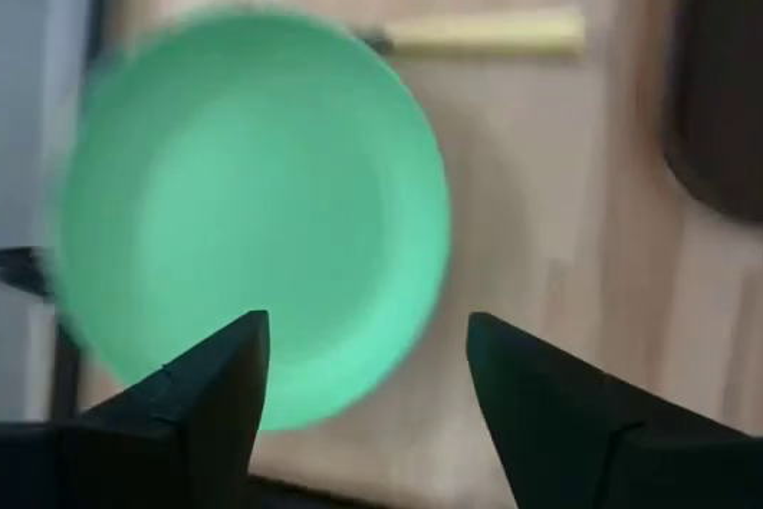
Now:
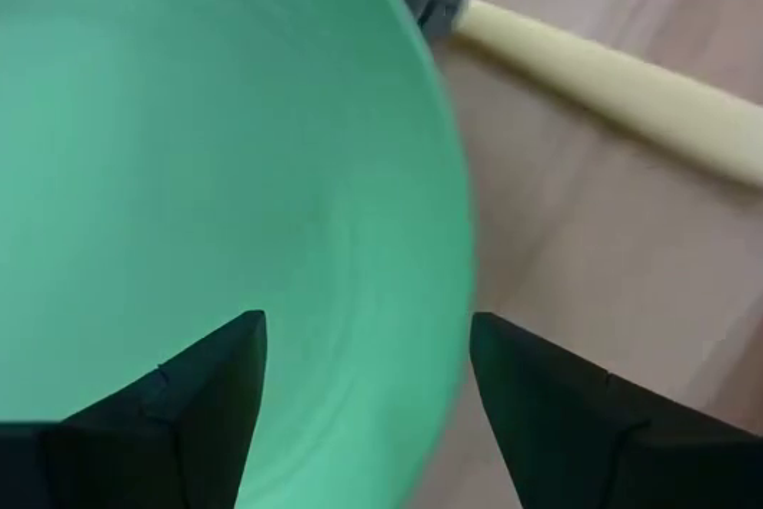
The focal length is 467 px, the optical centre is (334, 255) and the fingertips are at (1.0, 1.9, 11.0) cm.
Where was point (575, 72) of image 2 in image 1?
[450, 39]
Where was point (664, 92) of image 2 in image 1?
[493, 26]
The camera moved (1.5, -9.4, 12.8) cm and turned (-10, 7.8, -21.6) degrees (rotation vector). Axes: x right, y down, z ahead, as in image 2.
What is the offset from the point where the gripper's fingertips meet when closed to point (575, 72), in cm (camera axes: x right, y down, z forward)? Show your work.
Same point in image 1: (450, 39)
Lens distortion: small
Without the rotation = (450, 39) rotated by (10, -7.8, 21.6) degrees = (483, -5)
Parallax in x = 483 − 575 = -92 px
Pixels from centre = 483 − 334 = 149 px
Depth = (focal length × move right − pixels from centre × move ahead) / parallax = (467 × 1.5 − 149 × 12.8) / (-92) = (700.5 − 1907.2) / (-92) = -1206.7 / (-92) = 13.1 cm
Right of the camera = (x − centre x) × depth / focal length = (575 − 334) × 13.1 / 467 = 6.8 cm
Down from the camera = (y − centre y) × depth / focal length = (72 − 255) × 13.1 / 467 = -5.1 cm
Offset = (right, down, depth) − fingertips = (6.8, -5.1, 13.1) − (1.0, 1.9, 11.0) = (5.8, -7.0, 2.1) cm
Between the fingers? no
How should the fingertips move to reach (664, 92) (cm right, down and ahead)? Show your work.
Same point in image 1: (493, 26)
Lens distortion: small
Without the rotation = (493, 26) rotated by (10, -7.8, 21.6) degrees = (528, 1)
Parallax in x = 528 − 664 = -136 px
Pixels from centre = 528 − 334 = 194 px
Depth = (focal length × move right − pixels from centre × move ahead) / parallax = (467 × 1.5 − 194 × 12.8) / (-136) = (700.5 − 2483.2) / (-136) = -1782.7 / (-136) = 13.1 cm
Right of the camera = (x − centre x) × depth / focal length = (664 − 334) × 13.1 / 467 = 9.3 cm
Down from the camera = (y − centre y) × depth / focal length = (92 − 255) × 13.1 / 467 = -4.6 cm
Offset = (right, down, depth) − fingertips = (9.3, -4.6, 13.1) − (1.0, 1.9, 11.0) = (8.3, -6.5, 2.1) cm
Between the fingers? no
